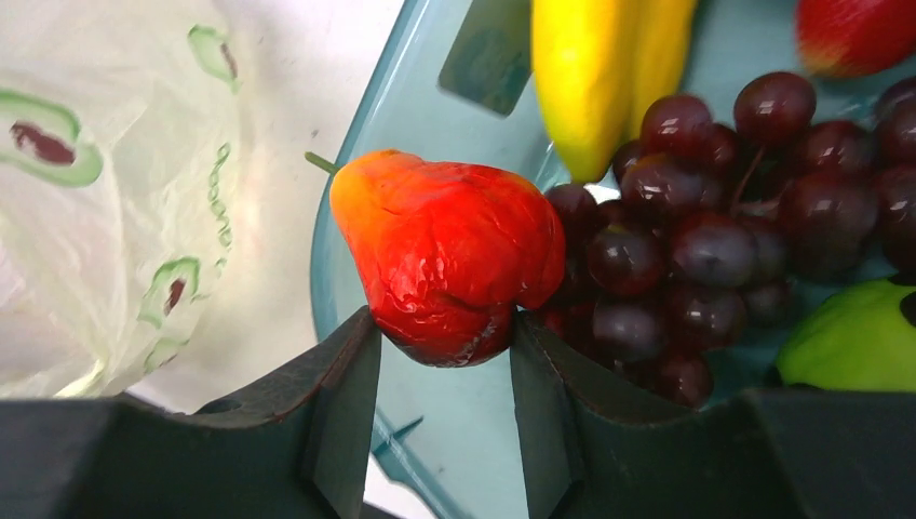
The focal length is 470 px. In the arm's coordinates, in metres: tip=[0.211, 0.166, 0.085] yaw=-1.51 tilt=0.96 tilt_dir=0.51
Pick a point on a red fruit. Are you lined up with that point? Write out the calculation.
Red fruit: at (853, 32)
Where the gripper would land, going straight down: (539, 292)
Gap right in the image ≈ 0.105 m
Gap up in the image ≈ 0.082 m
Image right, in the arm's axes = (cos(yaw), sin(yaw)) = (cos(-1.51), sin(-1.51)) = (0.061, -0.998)
Image up, in the arm's axes = (-sin(yaw), cos(yaw)) = (0.998, 0.061)
Move = gap right × image right + gap up × image up = 0.105 × (0.061, -0.998) + 0.082 × (0.998, 0.061) = (0.088, -0.100) m
Target = tip + move = (0.211, 0.166) + (0.088, -0.100) = (0.299, 0.066) m
Distance to move = √(0.088² + (-0.100)²) = 0.133 m
Lined up (within 0.02 m)? 0.133 ≥ 0.02, so no
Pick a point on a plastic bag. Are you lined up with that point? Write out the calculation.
Plastic bag: at (122, 132)
Where the gripper would land, going straight down: (539, 292)
Gap right in the image ≈ -0.155 m
Gap up in the image ≈ 0.071 m
Image right, in the arm's axes = (cos(yaw), sin(yaw)) = (cos(-1.51), sin(-1.51)) = (0.061, -0.998)
Image up, in the arm's axes = (-sin(yaw), cos(yaw)) = (0.998, 0.061)
Move = gap right × image right + gap up × image up = -0.155 × (0.061, -0.998) + 0.071 × (0.998, 0.061) = (0.061, 0.159) m
Target = tip + move = (0.211, 0.166) + (0.061, 0.159) = (0.272, 0.325) m
Distance to move = √(0.061² + 0.159²) = 0.170 m
Lined up (within 0.02 m)? 0.170 ≥ 0.02, so no
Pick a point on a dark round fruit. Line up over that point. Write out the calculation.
Dark round fruit: at (777, 100)
Where the gripper would land, going straight down: (539, 292)
Gap right in the image ≈ 0.087 m
Gap up in the image ≈ 0.062 m
Image right, in the arm's axes = (cos(yaw), sin(yaw)) = (cos(-1.51), sin(-1.51)) = (0.061, -0.998)
Image up, in the arm's axes = (-sin(yaw), cos(yaw)) = (0.998, 0.061)
Move = gap right × image right + gap up × image up = 0.087 × (0.061, -0.998) + 0.062 × (0.998, 0.061) = (0.067, -0.083) m
Target = tip + move = (0.211, 0.166) + (0.067, -0.083) = (0.278, 0.083) m
Distance to move = √(0.067² + (-0.083)²) = 0.107 m
Lined up before moving (within 0.02 m)? 0.107 ≥ 0.02, so no
